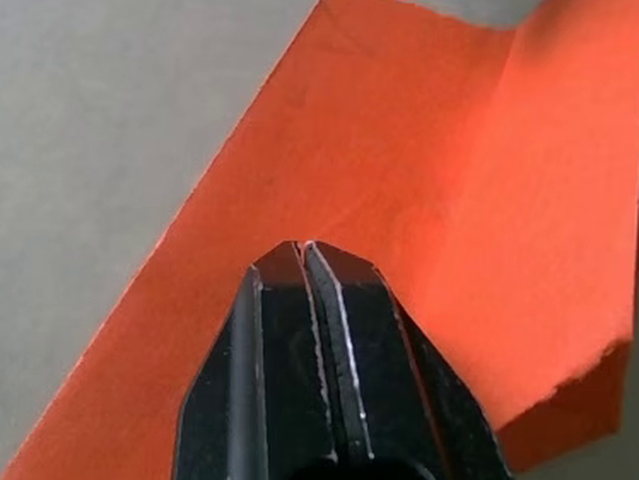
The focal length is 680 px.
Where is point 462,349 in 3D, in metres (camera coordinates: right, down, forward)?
(0.019, 0.015, 0.095)

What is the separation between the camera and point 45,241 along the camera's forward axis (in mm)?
99

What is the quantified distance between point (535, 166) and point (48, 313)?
0.081 meters

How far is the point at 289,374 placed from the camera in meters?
0.065

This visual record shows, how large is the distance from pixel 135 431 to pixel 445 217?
0.061 meters

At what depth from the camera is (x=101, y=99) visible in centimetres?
11.7

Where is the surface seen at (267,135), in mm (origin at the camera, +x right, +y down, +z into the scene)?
(-9, -18, 118)

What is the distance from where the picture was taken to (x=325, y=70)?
0.423 feet

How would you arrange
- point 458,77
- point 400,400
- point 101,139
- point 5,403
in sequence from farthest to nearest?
point 458,77
point 101,139
point 5,403
point 400,400

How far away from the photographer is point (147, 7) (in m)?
0.132

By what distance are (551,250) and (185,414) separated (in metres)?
0.060

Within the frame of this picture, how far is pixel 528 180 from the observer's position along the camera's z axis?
115 mm

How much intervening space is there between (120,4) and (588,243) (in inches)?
3.84

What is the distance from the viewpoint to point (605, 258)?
0.093 metres

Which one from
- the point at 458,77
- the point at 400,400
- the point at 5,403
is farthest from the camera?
the point at 458,77

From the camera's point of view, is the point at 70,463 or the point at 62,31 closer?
the point at 70,463

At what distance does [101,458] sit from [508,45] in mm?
114

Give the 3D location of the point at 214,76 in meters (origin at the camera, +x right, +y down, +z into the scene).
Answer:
(-0.020, -0.031, 0.124)

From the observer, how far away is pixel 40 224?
101 mm

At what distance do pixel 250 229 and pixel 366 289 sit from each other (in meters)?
0.035

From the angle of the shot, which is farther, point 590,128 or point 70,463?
point 590,128

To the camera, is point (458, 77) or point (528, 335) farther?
point (458, 77)

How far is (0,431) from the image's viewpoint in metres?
0.083
